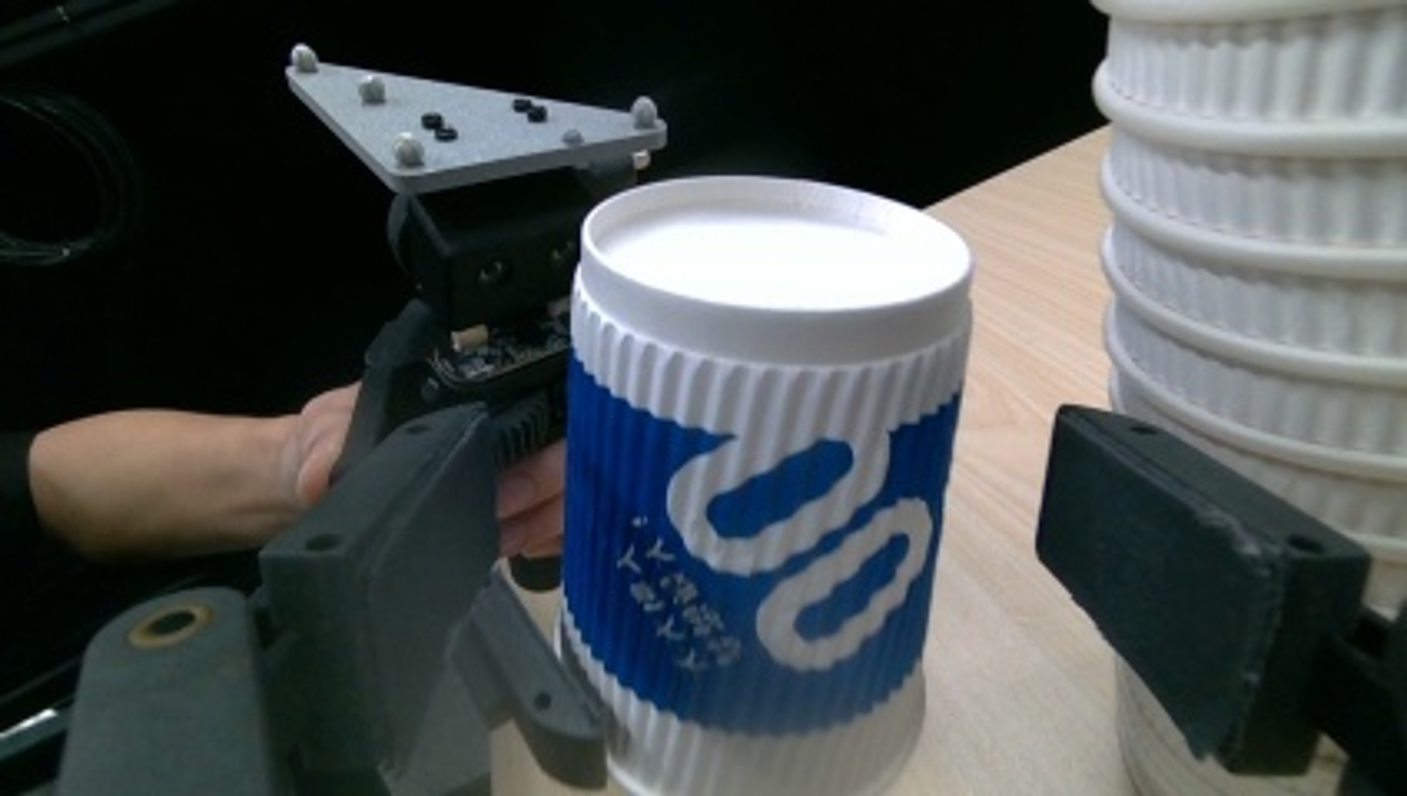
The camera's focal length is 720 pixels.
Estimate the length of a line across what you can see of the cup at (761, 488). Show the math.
Actual size ~ 5.4 cm
Edges: (570, 479), (944, 497)
Apparent size = sqrt((944 - 570)**2 + (497 - 479)**2) = 374 px
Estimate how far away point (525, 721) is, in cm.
11.8
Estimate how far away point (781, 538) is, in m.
0.091
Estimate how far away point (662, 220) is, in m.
0.113
